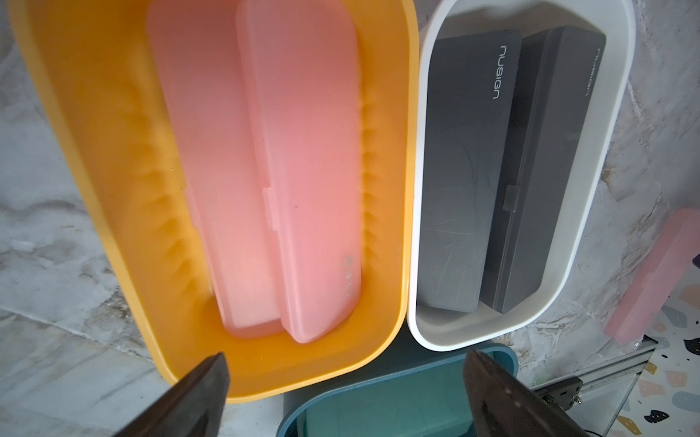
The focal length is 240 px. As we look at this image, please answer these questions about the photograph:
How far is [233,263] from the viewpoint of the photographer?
175 millimetres

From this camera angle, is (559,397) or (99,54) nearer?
(99,54)

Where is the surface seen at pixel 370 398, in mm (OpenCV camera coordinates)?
(22, 141, 217)

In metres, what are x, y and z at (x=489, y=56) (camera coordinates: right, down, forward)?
(0.087, -0.097, 0.148)

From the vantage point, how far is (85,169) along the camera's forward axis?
0.107 metres

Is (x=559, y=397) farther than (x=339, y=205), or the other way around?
(x=559, y=397)

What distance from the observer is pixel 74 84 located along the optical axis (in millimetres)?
106

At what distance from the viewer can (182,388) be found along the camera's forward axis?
74mm

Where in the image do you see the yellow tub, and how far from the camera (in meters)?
[411, 150], 0.140 meters

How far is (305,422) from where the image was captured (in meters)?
0.204

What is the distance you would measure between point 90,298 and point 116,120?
0.132 meters

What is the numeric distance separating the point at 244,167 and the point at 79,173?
0.073m

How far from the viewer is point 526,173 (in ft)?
0.548

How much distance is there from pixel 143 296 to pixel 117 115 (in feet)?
0.301

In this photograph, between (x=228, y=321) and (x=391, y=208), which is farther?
(x=228, y=321)

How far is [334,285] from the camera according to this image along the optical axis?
7.70 inches

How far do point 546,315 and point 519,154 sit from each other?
0.303m

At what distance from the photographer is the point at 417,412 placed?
0.751ft
